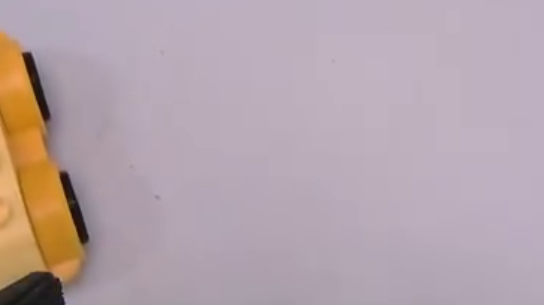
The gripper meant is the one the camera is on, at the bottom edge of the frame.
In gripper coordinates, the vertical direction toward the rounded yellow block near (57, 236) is down.
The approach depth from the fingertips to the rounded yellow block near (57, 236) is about 7 centimeters.
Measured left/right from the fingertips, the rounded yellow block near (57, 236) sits 9 centimeters to the left.
